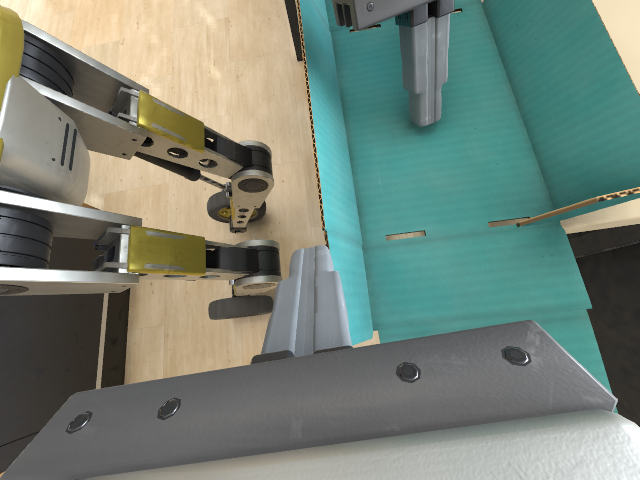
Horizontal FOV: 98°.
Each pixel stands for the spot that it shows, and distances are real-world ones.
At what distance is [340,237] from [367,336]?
0.073 meters

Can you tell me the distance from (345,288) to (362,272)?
0.036 metres

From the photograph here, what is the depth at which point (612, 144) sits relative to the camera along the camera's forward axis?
0.189 metres

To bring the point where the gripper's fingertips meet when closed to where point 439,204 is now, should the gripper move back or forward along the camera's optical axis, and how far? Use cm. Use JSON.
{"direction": "forward", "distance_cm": 7.6}

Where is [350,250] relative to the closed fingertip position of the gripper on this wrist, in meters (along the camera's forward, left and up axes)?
(0.049, -0.026, 0.005)

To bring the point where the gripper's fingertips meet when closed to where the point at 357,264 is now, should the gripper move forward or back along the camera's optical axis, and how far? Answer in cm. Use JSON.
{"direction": "forward", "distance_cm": 5.5}

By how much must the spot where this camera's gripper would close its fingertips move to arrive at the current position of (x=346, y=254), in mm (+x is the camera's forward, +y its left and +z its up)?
(42, -22, 2)

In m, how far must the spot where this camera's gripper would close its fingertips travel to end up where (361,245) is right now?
0.082

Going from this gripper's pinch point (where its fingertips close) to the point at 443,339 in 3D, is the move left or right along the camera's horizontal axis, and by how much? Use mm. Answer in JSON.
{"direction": "right", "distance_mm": 31}

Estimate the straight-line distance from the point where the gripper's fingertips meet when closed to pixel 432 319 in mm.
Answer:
113

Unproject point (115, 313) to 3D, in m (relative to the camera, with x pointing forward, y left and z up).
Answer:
(1.019, 0.754, -0.271)

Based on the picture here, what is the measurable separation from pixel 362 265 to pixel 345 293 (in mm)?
43

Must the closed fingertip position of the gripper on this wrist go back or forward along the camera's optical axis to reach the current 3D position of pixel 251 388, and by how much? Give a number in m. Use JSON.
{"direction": "back", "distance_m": 0.093}

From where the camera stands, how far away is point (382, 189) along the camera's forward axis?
9.34 inches

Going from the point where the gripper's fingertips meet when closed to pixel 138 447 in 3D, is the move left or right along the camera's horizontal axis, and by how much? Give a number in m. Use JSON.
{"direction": "left", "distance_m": 0.031}

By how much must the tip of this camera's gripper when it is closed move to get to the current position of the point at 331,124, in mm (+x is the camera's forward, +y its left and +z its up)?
(74, -13, 107)

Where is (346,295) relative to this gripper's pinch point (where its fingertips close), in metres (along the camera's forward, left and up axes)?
(0.028, -0.021, -0.024)

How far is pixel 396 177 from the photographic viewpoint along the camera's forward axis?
239 mm

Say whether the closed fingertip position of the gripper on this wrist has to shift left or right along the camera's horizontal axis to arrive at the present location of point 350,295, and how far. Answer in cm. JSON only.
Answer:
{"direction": "right", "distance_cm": 2.4}

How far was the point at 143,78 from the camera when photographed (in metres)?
1.386
